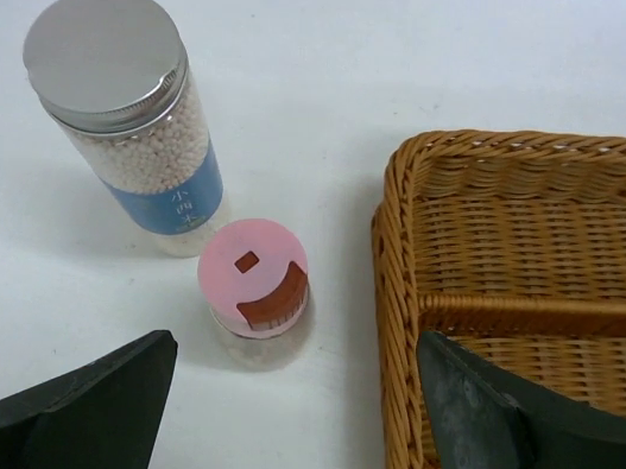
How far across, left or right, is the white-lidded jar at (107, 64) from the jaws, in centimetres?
6.9 centimetres to the left
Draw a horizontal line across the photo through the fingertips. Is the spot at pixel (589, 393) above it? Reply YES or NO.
NO
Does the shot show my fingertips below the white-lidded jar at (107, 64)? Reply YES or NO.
YES
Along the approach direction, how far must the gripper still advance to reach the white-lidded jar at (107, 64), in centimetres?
about 8.8 centimetres
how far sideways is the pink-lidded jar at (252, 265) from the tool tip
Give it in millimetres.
19 millimetres to the left
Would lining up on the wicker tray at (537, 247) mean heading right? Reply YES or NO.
YES
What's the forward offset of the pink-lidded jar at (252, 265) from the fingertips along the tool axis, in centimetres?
about 4.9 centimetres
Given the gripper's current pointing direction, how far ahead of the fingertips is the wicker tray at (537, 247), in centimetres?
about 13.7 centimetres
